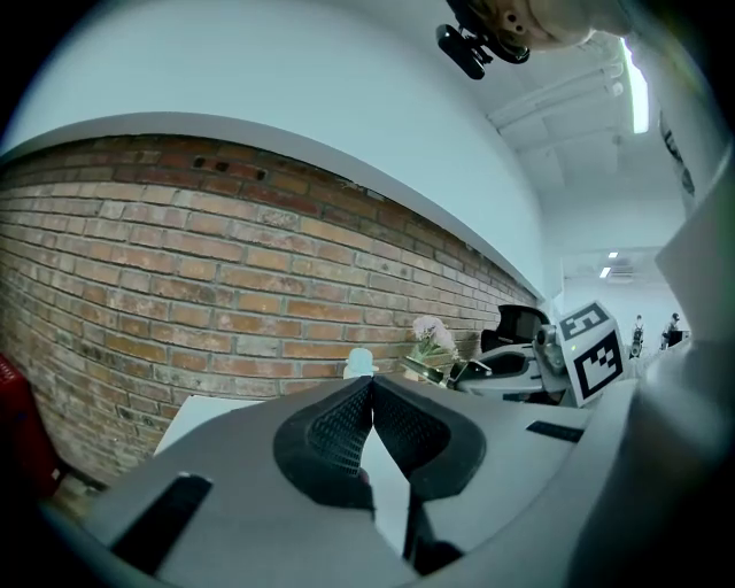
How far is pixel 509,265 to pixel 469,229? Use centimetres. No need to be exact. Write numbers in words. fifty-six centimetres
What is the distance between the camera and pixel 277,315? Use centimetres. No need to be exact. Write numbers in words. forty-two centimetres
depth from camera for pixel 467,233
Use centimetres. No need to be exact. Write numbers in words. sixty-six centimetres
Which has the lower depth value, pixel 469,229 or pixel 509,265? pixel 469,229
